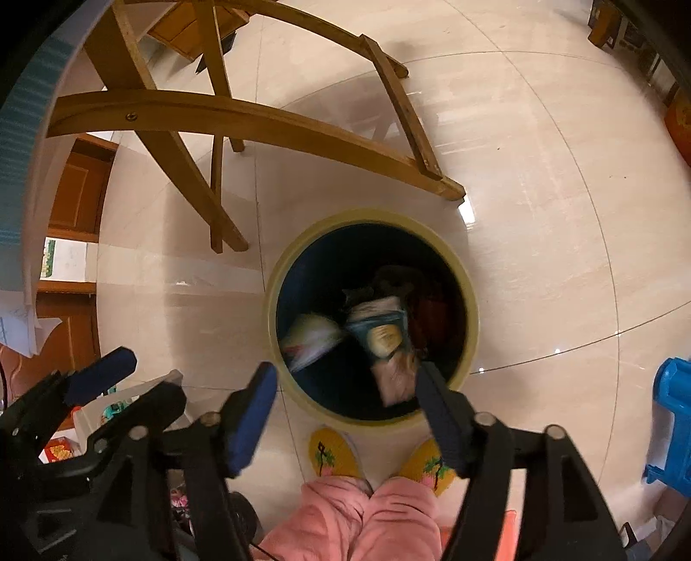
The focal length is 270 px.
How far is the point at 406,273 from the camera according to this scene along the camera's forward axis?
1.412 feet

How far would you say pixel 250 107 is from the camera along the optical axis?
0.573ft

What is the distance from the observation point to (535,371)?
388 mm

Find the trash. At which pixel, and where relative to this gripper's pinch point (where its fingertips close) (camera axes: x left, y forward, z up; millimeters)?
(380,337), offset (-40, 185, -12)

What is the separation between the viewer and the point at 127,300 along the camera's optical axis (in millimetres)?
917

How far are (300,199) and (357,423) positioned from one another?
1.603 feet

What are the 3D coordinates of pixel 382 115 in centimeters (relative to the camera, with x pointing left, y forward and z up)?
(-8.4, 50.6, 42.6)

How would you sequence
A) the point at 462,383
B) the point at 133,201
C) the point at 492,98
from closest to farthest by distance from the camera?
the point at 462,383 < the point at 492,98 < the point at 133,201

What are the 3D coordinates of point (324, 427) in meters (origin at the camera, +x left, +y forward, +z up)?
(0.047, 0.527, -0.286)

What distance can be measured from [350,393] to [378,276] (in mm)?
207

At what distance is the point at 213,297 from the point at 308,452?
1.558 feet

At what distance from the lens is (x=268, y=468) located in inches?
24.01

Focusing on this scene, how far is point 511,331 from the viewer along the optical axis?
40.9cm

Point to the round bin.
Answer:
[472, 302]

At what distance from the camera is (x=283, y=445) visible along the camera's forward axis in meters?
0.588

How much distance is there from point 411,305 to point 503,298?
6.93 inches

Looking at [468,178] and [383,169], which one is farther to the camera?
[468,178]

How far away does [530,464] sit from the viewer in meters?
0.062

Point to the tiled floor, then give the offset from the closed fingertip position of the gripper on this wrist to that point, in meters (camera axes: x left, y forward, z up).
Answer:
[540,194], offset (-0.376, 0.253, 0.236)

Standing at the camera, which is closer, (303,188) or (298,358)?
(298,358)
